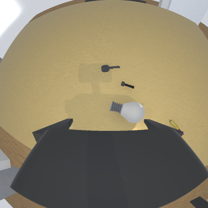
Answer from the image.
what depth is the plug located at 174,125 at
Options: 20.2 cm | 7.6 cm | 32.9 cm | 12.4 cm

20.2 cm

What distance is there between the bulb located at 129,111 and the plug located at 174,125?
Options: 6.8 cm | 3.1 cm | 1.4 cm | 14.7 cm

14.7 cm

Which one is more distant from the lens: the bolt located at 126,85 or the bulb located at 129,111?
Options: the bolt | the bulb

the bolt

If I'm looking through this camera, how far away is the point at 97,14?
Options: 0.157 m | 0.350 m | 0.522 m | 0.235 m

0.350 m

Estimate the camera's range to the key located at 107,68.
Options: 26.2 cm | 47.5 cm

26.2 cm

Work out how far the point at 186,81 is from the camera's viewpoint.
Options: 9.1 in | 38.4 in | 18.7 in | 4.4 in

9.1 in

